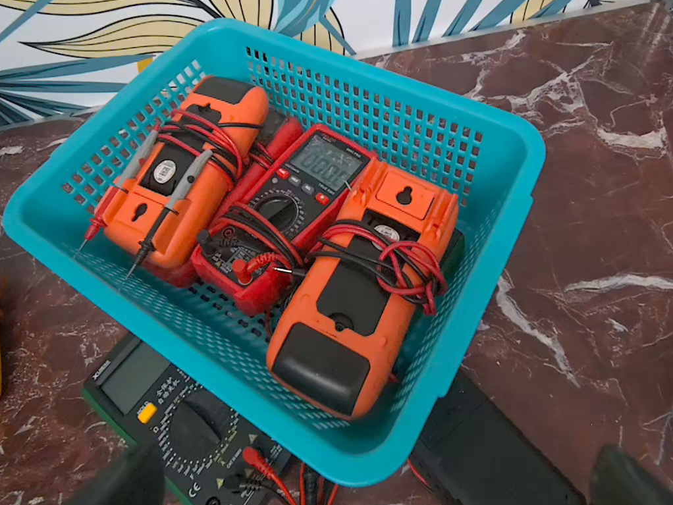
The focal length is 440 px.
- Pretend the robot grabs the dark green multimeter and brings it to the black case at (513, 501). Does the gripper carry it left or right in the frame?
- right
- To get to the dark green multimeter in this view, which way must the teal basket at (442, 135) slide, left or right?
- left
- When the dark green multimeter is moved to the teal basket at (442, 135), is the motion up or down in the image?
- up
